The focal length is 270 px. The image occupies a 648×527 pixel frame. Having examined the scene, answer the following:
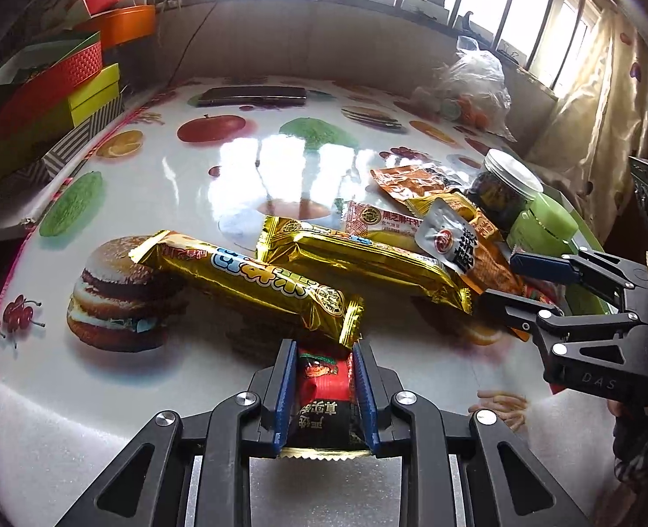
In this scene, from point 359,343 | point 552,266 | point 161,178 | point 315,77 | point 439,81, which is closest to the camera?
point 359,343

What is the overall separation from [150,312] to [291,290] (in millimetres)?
83

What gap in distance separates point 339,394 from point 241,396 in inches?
1.58

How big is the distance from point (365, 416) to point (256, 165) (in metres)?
0.21

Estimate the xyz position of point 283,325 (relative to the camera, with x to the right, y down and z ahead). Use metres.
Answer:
(-0.021, 0.032, 0.133)

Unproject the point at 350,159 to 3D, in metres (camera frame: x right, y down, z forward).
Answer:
(0.026, -0.103, 0.252)

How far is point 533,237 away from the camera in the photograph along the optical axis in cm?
18.3

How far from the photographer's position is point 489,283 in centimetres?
16.0

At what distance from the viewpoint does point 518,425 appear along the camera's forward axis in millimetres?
111

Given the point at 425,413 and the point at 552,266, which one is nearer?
the point at 425,413

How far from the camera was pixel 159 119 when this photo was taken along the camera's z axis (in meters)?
0.28

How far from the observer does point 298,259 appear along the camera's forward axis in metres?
0.14

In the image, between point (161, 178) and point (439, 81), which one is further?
point (439, 81)

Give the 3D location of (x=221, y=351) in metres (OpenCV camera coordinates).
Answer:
(-0.052, 0.043, 0.122)

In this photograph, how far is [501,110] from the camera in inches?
15.50

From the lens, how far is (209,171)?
0.21m

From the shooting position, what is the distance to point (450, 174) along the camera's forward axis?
270 millimetres

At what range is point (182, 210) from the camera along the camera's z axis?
0.576 ft

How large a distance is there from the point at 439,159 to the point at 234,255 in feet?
0.94

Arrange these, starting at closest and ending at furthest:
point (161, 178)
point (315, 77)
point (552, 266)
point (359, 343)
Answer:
point (359, 343) → point (552, 266) → point (161, 178) → point (315, 77)

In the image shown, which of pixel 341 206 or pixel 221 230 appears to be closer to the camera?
pixel 221 230

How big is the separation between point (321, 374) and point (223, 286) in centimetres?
6.3

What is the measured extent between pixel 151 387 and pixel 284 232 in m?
0.11
